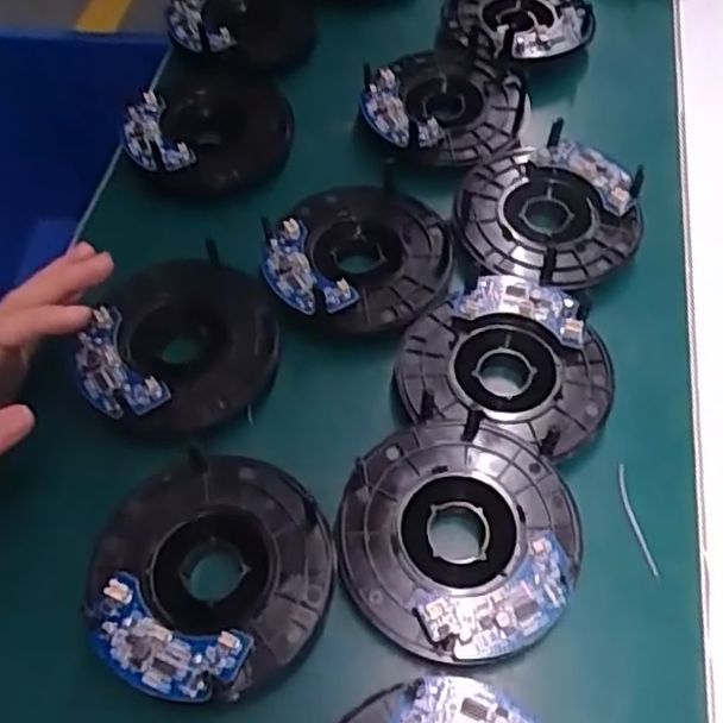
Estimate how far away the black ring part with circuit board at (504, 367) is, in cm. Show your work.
Opposite edges: (406, 331), (614, 391)
Actual size ≈ 10.7 cm
Size in the image = sqrt((614 - 406)^2 + (391 - 331)^2) = 216 px
Focal length ≈ 760 px
Depth = focal length * actual size / size in the image = 760 * 10.7 / 216 = 37.6 cm
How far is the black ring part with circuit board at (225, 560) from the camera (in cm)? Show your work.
Opposite edges: (195, 448), (195, 703)
Actual size ≈ 11.0 cm
Size in the image = 703 - 448 = 255 px
Depth = focal length * actual size / size in the image = 760 * 11.0 / 255 = 32.8 cm
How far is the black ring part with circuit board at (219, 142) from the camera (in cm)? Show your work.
Opposite edges: (122, 134), (293, 134)
Actual size ≈ 10.5 cm
Size in the image = 293 - 122 = 171 px
Depth = focal length * actual size / size in the image = 760 * 10.5 / 171 = 46.7 cm
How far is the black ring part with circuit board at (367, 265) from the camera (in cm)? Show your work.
Opposite edges: (261, 260), (452, 260)
Actual size ≈ 10.4 cm
Size in the image = 452 - 261 = 191 px
Depth = focal length * actual size / size in the image = 760 * 10.4 / 191 = 41.4 cm
